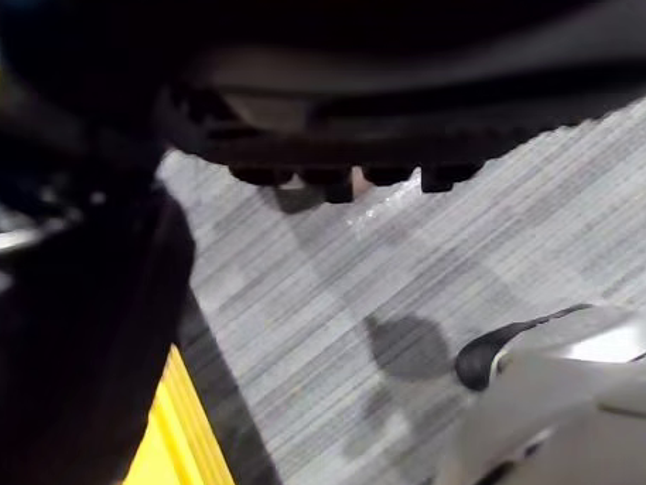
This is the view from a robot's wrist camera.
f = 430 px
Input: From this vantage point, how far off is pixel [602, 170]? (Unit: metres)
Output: 0.617
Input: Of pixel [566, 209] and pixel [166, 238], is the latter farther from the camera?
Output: No.
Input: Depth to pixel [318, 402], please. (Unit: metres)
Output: 0.656
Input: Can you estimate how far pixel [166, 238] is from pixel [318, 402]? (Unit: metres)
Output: 0.646
